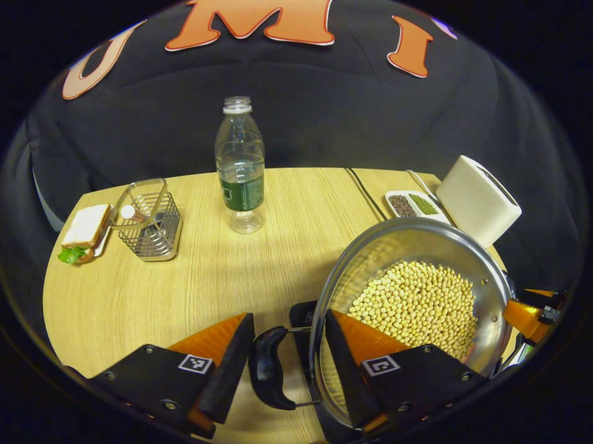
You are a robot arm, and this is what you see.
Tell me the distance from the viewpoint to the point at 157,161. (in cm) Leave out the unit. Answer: 34.2
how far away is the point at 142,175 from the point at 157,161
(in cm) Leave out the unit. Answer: 7.7
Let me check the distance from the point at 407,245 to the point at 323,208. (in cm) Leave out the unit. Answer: 20.4
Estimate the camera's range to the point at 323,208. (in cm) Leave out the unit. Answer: 38.0
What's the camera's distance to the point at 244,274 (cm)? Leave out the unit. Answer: 25.8
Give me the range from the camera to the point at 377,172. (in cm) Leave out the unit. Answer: 51.9
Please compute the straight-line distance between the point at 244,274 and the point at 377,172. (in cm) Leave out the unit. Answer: 47.0
